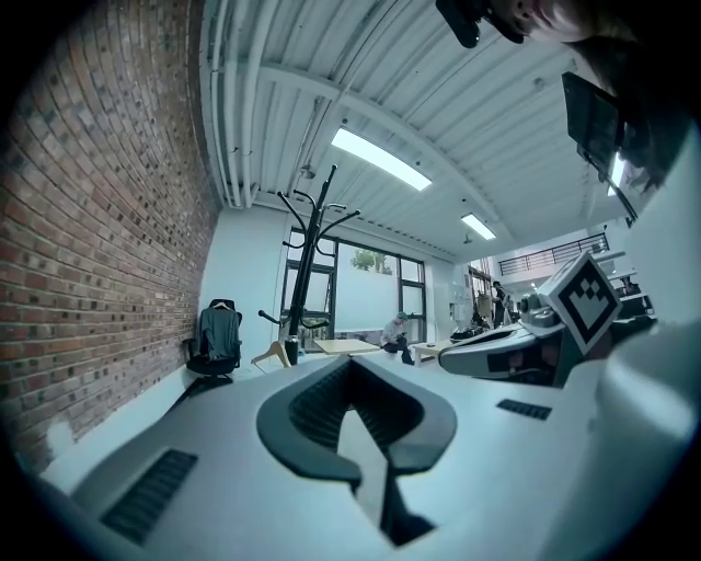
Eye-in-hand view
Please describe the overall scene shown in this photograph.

The photograph is a wide, fisheye view of a bright indoor space with a brick wall on the left and a white ceiling of exposed beams and pipes. A black coat stand, an office chair and a person sitting near large windows are visible in the background. Pale gripper hardware with dark parts fills the foreground, and a black-and-white patterned marker appears to the right.

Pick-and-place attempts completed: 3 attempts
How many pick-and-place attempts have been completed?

3 attempts

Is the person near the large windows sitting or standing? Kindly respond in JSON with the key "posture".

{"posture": "sitting"}

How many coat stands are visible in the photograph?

There is one coat stand visible.

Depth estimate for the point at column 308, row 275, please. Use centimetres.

Close to 64 cm.

